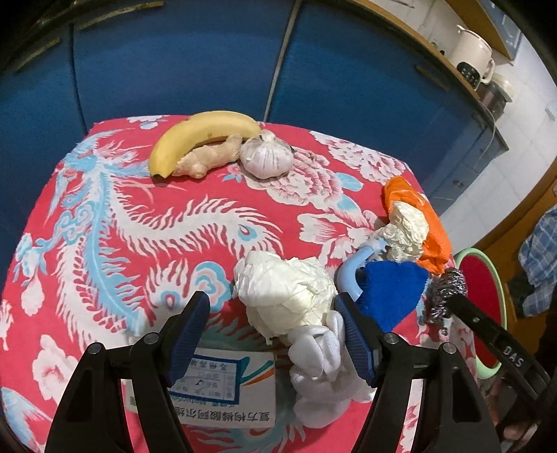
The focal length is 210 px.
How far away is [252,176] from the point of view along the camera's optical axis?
216mm

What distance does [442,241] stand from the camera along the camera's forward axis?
0.609ft

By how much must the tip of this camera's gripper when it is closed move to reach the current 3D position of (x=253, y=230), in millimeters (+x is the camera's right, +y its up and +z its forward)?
(-17, 41, 50)

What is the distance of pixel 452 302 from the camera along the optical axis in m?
0.149

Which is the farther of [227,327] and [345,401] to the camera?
[227,327]

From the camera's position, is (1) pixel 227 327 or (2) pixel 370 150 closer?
(1) pixel 227 327

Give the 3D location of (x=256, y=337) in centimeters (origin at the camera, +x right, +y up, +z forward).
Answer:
(-1.2, -6.7, 13.5)

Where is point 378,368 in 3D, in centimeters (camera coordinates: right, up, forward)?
(3.8, -4.8, 6.2)

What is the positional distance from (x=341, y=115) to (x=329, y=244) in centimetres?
36.8

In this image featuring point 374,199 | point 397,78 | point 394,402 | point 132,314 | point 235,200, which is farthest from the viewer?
point 397,78

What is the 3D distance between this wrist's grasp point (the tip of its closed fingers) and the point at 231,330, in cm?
3.9

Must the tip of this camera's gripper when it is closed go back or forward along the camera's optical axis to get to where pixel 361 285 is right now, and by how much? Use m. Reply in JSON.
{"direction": "forward", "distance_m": 0.022}

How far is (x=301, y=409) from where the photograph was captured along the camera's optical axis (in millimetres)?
95

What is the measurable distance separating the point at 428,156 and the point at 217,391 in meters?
0.832

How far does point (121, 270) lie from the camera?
13.4 centimetres

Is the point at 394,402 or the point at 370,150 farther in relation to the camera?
the point at 370,150

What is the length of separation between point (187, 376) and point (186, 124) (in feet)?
0.744

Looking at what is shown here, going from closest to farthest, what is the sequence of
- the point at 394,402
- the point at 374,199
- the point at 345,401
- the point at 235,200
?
the point at 394,402 < the point at 345,401 < the point at 235,200 < the point at 374,199

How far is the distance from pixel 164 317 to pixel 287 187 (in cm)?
16.6

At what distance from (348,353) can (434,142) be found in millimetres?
753

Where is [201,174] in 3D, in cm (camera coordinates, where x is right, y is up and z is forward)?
(-6.9, 6.1, 19.1)

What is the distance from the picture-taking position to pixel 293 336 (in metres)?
0.101

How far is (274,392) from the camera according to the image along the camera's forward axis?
0.331 feet

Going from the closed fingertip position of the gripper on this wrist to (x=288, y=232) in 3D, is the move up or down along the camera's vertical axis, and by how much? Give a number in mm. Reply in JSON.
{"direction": "up", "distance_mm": 40}

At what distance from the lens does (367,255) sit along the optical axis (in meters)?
0.170

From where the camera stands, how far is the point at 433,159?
22.97 inches

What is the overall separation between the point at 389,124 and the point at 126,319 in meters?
0.624
